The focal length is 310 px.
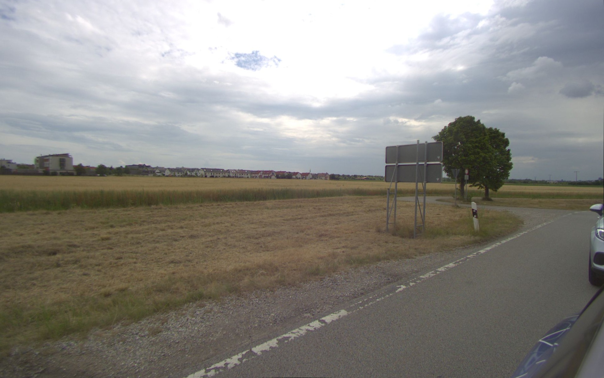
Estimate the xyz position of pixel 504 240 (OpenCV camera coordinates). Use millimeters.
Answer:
(5578, 1422, 8423)

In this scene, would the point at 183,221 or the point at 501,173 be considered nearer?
the point at 183,221

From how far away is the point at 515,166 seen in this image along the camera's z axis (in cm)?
3401

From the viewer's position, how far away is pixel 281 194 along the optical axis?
2561 cm

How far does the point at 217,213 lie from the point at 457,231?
9.65m

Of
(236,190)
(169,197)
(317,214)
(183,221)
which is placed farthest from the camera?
(236,190)

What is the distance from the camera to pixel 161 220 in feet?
39.5

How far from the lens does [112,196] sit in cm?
1654

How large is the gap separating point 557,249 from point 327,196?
856 inches

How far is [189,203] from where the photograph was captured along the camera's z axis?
59.8 ft

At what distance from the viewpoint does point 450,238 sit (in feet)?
28.4

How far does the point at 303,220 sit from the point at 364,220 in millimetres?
2584

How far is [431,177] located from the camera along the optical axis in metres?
9.95

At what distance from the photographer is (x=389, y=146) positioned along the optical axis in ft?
36.7

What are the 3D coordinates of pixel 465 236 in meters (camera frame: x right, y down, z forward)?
(4.80, 1.40, 8.95)

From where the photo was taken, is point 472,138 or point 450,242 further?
point 472,138

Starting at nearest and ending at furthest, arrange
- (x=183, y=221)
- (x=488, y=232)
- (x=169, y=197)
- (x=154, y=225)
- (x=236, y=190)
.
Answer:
(x=488, y=232)
(x=154, y=225)
(x=183, y=221)
(x=169, y=197)
(x=236, y=190)

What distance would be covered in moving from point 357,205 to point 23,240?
16.6 m

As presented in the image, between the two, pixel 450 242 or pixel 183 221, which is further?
pixel 183 221

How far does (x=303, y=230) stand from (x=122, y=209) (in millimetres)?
9580

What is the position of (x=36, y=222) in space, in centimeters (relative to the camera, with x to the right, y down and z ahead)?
(-860, 118, 1027)

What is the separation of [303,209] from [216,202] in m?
6.99

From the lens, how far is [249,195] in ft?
76.1
